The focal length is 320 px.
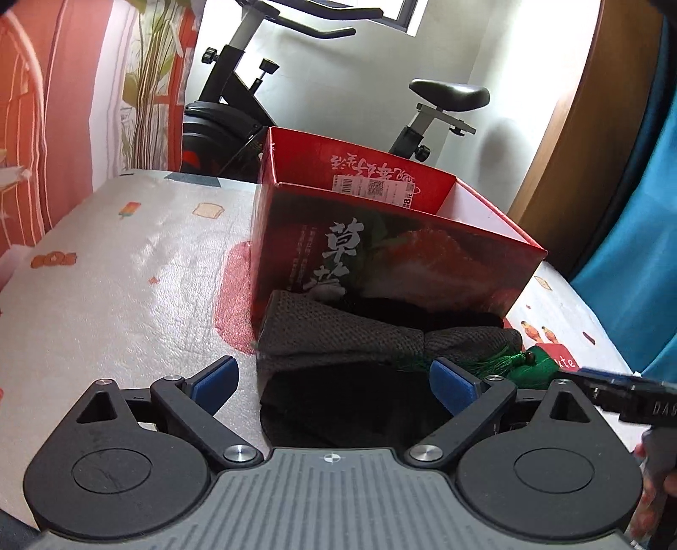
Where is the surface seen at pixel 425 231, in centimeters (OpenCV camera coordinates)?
(7.1, -4.1, 24.0)

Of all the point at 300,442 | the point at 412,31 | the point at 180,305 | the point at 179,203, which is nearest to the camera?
the point at 300,442

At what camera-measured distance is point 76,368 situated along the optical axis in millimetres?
168

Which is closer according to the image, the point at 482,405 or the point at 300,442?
the point at 482,405

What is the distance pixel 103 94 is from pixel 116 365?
37.5cm

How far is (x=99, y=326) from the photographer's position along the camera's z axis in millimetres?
204

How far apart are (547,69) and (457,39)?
0.444 metres

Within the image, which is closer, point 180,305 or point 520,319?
point 180,305

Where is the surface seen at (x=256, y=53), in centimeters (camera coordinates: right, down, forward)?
(-26.2, -77.4, 83.5)

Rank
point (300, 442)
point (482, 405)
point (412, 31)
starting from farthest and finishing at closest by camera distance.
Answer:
point (412, 31) > point (300, 442) > point (482, 405)

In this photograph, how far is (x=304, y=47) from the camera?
839 millimetres

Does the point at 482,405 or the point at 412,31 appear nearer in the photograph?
the point at 482,405

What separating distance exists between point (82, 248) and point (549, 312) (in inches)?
26.58

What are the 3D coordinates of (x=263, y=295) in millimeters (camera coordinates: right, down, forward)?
(-57, 9, 251)

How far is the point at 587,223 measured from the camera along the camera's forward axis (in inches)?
26.30

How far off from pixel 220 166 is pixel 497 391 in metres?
0.883

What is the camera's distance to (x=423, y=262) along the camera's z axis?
0.849 feet

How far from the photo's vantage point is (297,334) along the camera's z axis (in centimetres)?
21.5

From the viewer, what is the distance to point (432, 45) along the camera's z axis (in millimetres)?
848

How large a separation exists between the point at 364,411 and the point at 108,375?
18.9 centimetres

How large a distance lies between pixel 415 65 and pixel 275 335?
1106 millimetres

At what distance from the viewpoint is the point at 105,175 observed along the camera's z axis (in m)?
0.378

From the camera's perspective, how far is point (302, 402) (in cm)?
20.9
